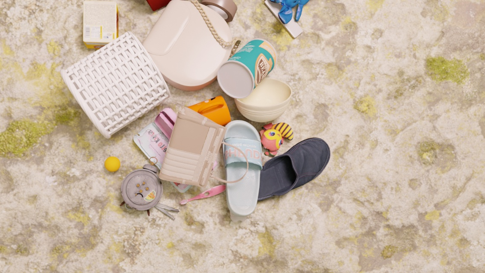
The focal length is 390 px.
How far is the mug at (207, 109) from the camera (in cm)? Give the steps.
Opposite edges: (188, 108), (221, 96)
Real size ≈ 9.0 cm
Size in the image = sqrt((221 - 188)^2 + (108 - 96)^2) = 35 px
Distance from the camera = focal length * real size / size in the image = 390 * 9.0 / 35 = 100.3 cm
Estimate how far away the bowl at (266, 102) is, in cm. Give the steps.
Opposite edges: (243, 116), (289, 85)
Real size ≈ 14.2 cm
Size in the image = sqrt((289 - 243)^2 + (116 - 85)^2) = 55 px
Distance from the camera = focal length * real size / size in the image = 390 * 14.2 / 55 = 100.7 cm
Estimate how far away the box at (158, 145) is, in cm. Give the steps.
Opposite edges: (139, 131), (190, 187)
Real size ≈ 19.6 cm
Size in the image = sqrt((190 - 139)^2 + (187 - 131)^2) = 76 px
Distance from the camera = focal length * real size / size in the image = 390 * 19.6 / 76 = 100.6 cm
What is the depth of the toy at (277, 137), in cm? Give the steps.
Opposite edges: (271, 122), (271, 157)
Real size ≈ 9.3 cm
Size in the image = 157 - 122 = 35 px
Distance from the camera = focal length * real size / size in the image = 390 * 9.3 / 35 = 103.6 cm
